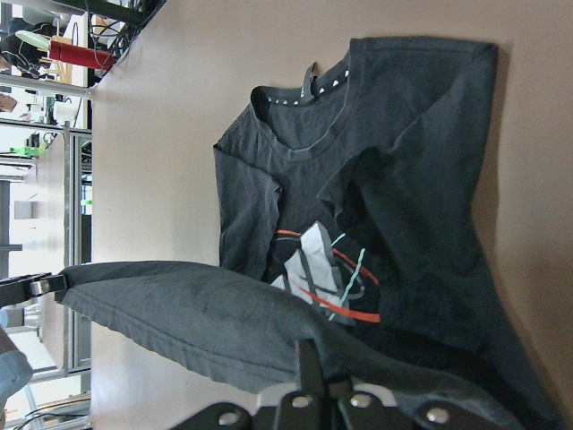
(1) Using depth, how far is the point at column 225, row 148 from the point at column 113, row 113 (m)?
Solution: 0.752 m
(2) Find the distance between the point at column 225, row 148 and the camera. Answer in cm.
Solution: 62.2 cm
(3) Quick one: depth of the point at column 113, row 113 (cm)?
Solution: 121.5 cm
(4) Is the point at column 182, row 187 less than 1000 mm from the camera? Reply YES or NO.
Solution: YES
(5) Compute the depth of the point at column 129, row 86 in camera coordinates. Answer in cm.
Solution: 109.2 cm
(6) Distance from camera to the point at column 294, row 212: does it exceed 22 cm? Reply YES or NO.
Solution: YES
